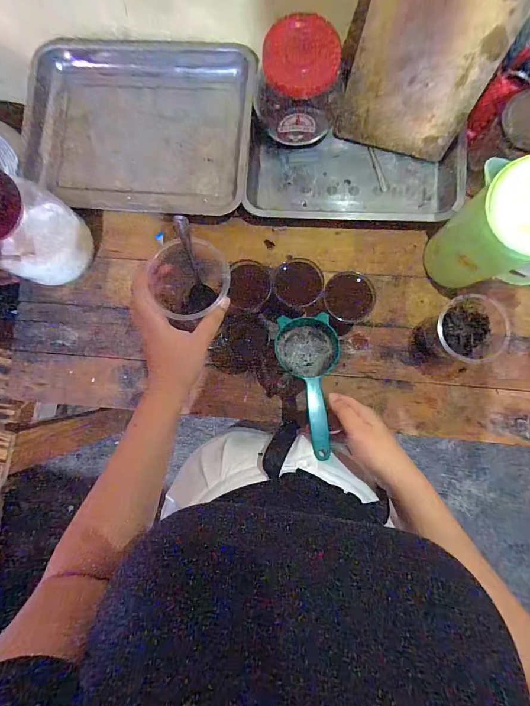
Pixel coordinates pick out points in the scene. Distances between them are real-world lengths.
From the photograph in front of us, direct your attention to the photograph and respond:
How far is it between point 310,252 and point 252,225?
0.349 ft

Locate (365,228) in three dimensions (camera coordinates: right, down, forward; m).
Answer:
(0.168, -0.207, 0.570)

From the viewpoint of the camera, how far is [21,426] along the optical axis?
754mm

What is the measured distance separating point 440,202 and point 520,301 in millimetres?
201

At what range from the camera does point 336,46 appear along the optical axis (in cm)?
45.7

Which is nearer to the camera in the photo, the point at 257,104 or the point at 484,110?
the point at 484,110

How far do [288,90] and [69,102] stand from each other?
1.338 ft

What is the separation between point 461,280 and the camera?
47.7 centimetres

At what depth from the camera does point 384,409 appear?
55.4cm

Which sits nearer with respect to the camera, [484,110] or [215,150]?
[484,110]

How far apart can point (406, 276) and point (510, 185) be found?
0.679 feet

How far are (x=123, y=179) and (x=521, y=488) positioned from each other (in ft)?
5.193

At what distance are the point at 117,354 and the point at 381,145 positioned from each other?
55.5cm

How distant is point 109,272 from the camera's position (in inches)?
23.32

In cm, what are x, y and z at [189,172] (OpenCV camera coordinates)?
(-13.0, -31.3, 59.0)

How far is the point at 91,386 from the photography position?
57.7cm

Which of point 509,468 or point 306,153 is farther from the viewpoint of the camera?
point 509,468

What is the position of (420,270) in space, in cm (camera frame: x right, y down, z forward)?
(25.4, -13.6, 56.3)

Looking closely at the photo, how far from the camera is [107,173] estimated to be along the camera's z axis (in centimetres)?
58.6

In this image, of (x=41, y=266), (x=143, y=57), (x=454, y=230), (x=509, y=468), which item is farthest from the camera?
(x=509, y=468)

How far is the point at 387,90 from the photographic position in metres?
0.491

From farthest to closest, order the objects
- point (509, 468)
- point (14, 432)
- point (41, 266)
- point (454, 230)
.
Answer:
point (509, 468) > point (14, 432) > point (41, 266) > point (454, 230)

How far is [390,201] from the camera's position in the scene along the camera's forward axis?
57.0 centimetres
